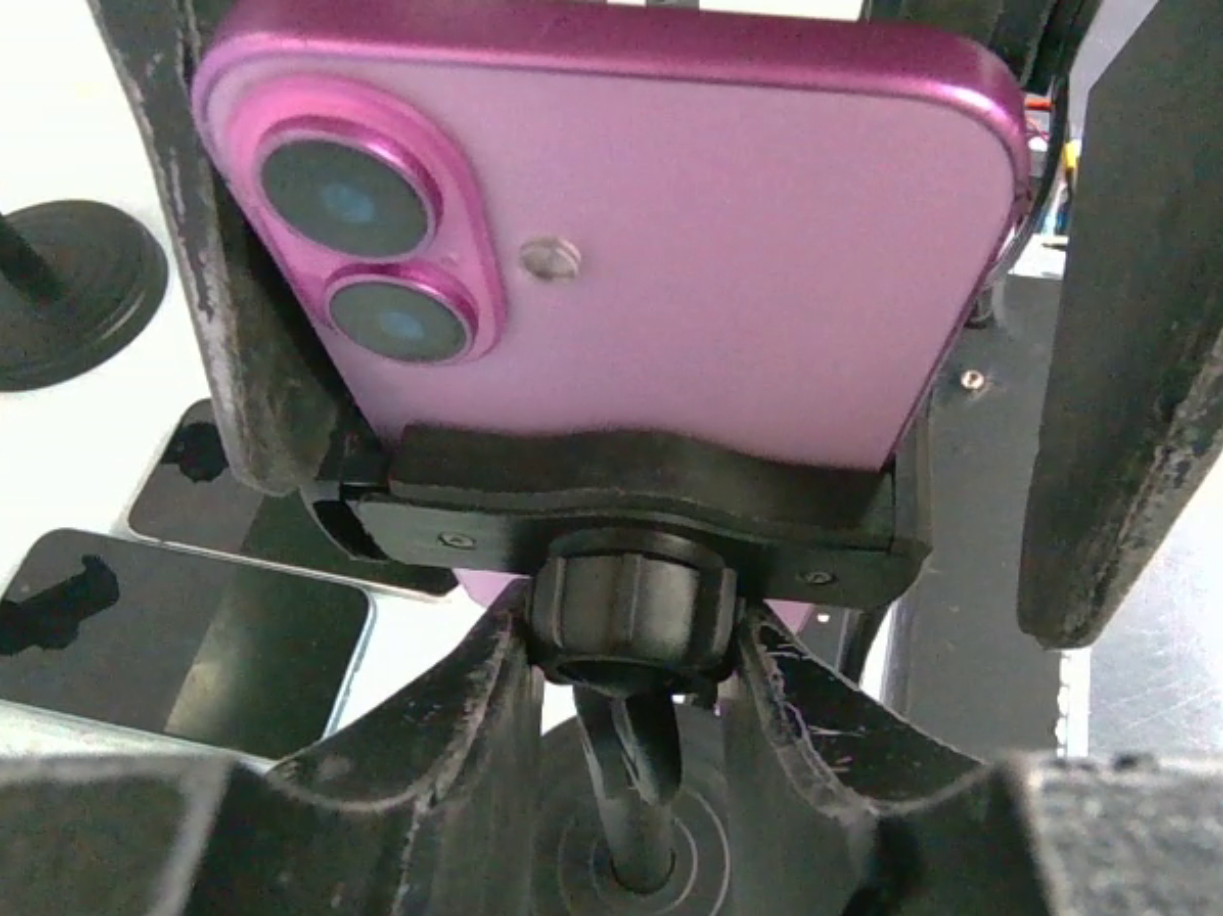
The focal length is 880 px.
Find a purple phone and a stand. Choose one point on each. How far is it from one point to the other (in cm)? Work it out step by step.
Purple phone: pixel (626, 215), depth ~ 7.7 cm
Stand: pixel (43, 291), depth ~ 41.3 cm
Offset across the image ~ 29.6 cm
Depth offset = 41.3 - 7.7 = 33.6 cm
Distance = sqrt(offset across the image**2 + depth offset**2) = sqrt(29.6**2 + 33.6**2) = 44.8 cm
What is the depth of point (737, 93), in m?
0.07
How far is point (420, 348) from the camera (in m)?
0.09
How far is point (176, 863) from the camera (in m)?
0.03
